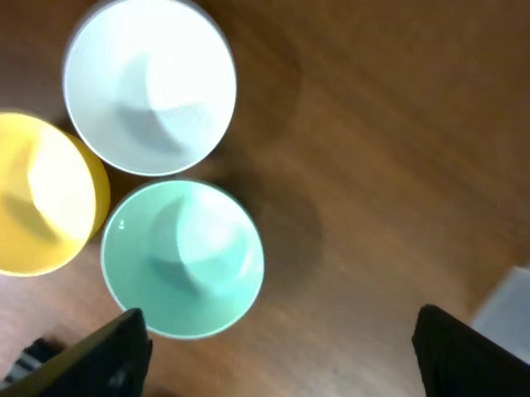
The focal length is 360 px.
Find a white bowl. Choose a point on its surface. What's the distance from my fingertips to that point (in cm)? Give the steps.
Where the fingertips would meet: at (283, 326), depth ≈ 9.5 cm
White bowl: at (150, 71), depth ≈ 28.6 cm
Ahead = object depth − fingertip depth = 28.6 − 9.5 = 19.1 cm
Right of the fingertips ≈ -10.8 cm
Down from the fingertips ≈ -13.7 cm
Straight-line distance = √(ahead² + right² + down²) = √(19.1² + (-10.8)² + (-13.7)²) = 25.9 cm
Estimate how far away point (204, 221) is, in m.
0.306
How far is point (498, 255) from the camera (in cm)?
30.2
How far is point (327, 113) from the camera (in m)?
0.290
